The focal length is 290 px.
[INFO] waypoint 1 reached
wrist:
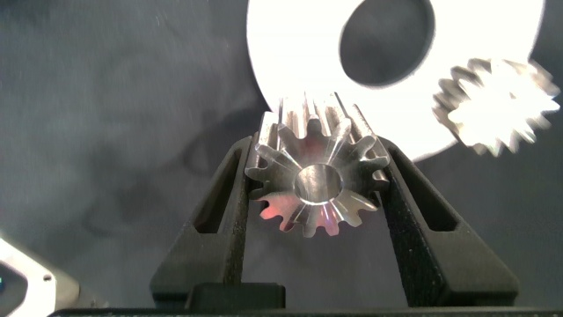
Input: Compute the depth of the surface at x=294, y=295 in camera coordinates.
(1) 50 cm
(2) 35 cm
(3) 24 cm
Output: 3
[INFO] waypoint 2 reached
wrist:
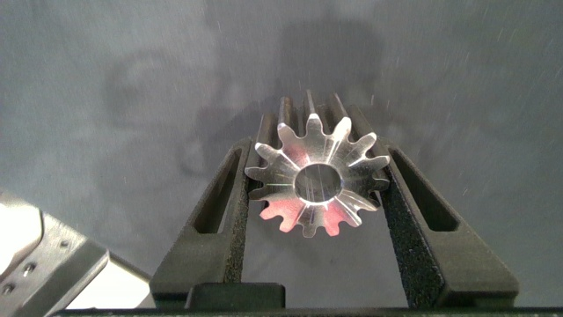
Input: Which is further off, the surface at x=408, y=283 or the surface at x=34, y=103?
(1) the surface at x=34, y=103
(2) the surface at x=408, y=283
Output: 1
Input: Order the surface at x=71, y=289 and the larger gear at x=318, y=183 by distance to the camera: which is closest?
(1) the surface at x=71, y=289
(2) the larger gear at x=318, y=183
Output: 2
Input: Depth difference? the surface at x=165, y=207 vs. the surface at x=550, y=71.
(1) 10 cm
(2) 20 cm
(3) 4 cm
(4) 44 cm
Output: 3
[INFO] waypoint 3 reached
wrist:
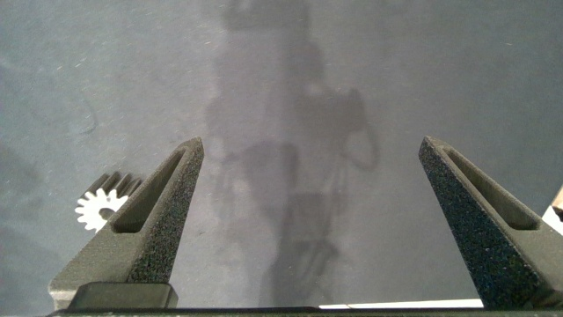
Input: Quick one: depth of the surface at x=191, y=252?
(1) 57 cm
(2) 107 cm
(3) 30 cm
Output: 3
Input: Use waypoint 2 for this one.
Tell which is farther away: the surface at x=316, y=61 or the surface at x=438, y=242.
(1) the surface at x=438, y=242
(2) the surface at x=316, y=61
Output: 2
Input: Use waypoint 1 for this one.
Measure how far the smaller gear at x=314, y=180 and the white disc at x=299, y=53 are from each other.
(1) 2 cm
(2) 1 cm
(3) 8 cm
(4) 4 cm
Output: 3
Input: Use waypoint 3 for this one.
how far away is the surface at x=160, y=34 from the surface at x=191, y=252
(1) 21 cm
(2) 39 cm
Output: 1
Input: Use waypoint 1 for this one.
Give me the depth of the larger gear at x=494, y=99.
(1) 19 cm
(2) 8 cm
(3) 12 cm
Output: 3
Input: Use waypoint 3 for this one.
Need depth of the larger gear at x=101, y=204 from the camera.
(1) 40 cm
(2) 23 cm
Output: 2
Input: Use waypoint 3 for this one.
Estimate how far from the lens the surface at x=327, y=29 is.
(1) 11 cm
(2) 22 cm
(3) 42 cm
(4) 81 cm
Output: 2
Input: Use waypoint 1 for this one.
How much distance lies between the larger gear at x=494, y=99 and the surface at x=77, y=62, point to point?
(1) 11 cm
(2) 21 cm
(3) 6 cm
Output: 2
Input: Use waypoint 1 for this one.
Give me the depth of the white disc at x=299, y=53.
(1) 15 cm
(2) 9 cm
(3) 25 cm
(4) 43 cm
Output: 1
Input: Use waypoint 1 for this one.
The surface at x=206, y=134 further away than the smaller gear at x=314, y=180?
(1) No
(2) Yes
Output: 2
